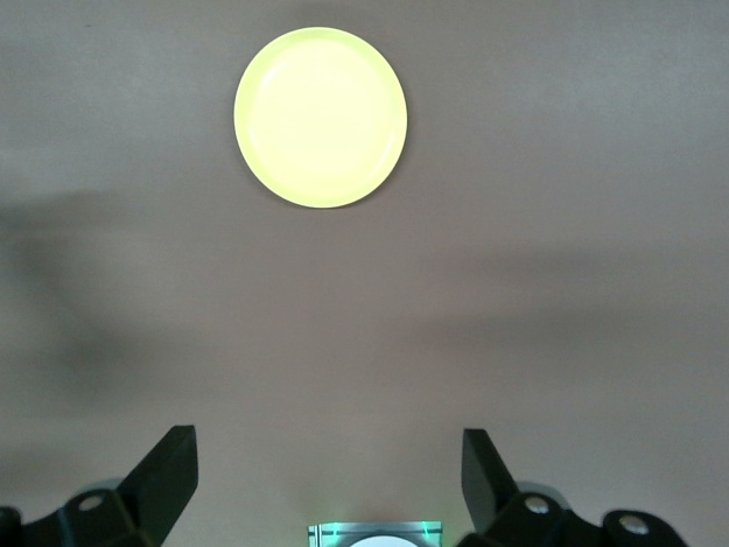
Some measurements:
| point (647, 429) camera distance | 60.8 cm |
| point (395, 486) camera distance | 62.5 cm |
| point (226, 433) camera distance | 59.9 cm |
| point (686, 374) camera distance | 58.7 cm |
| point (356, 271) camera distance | 54.5 cm |
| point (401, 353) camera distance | 57.3 cm |
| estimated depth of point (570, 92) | 49.6 cm |
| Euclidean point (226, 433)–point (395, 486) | 24.4 cm |
